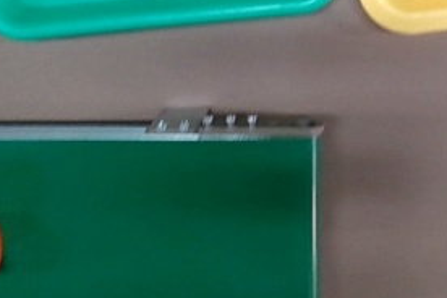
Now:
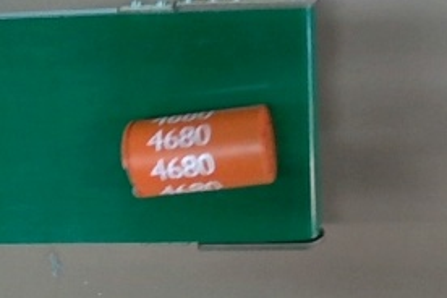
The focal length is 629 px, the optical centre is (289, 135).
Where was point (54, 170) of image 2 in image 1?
[80, 270]
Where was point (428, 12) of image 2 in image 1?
[421, 131]
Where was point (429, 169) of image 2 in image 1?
[421, 269]
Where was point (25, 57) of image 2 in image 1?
[60, 171]
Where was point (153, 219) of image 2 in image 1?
out of view
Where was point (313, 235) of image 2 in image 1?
out of view
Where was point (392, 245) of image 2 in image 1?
out of view
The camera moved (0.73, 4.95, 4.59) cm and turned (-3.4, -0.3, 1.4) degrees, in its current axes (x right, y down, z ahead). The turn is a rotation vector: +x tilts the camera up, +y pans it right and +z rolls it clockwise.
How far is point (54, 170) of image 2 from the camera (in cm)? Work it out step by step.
Same point in image 1: (80, 270)
Lens distortion: small
Without the rotation = (80, 270) rotated by (3.4, 0.3, -1.4) degrees = (89, 236)
Disparity in y = 236 - 170 = 66 px
Pixels from centre = 236 - 135 = 101 px
Depth = (focal length * move down - pixels from centre * move ahead) / disparity = (629 * 4.95 - 101 * 4.59) / 66 = (3113.55 - 463.59) / 66 = 2649.96 / 66 = 40.2 cm
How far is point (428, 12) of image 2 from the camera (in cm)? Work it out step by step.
Same point in image 1: (421, 131)
Lens distortion: small
Without the rotation = (421, 131) rotated by (3.4, 0.3, -1.4) degrees = (424, 90)
Disparity in y = 90 - 12 = 78 px
Pixels from centre = 90 - 135 = -45 px
Depth = (focal length * move down - pixels from centre * move ahead) / disparity = (629 * 4.95 - (-45) * 4.59) / 78 = (3113.55 - (-206.55)) / 78 = 3320.1 / 78 = 42.6 cm
